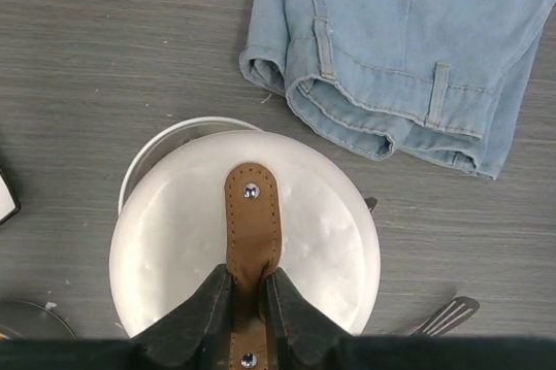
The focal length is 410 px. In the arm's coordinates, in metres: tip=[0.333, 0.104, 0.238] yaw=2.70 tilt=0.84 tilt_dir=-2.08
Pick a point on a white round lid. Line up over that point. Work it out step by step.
White round lid: at (169, 237)
Spot straight below the gripper: (248, 272)
Offset right in the picture ≈ -0.029 m
Offset up in the picture ≈ 0.013 m
Picture right, in the arm's axes = (cos(yaw), sin(yaw)) = (cos(2.70), sin(2.70)) = (-0.904, 0.427)
Picture up, in the arm's axes = (-sin(yaw), cos(yaw)) = (-0.427, -0.904)
Move = offset right × picture right + offset up × picture up = -0.029 × (-0.904, 0.427) + 0.013 × (-0.427, -0.904) = (0.021, -0.024) m
Target = tip + move = (0.333, 0.104) + (0.021, -0.024) = (0.354, 0.080) m
Distance to move = √(0.021² + (-0.024)²) = 0.032 m
Lined up already (within 0.02 m)? 0.032 ≥ 0.02, so no
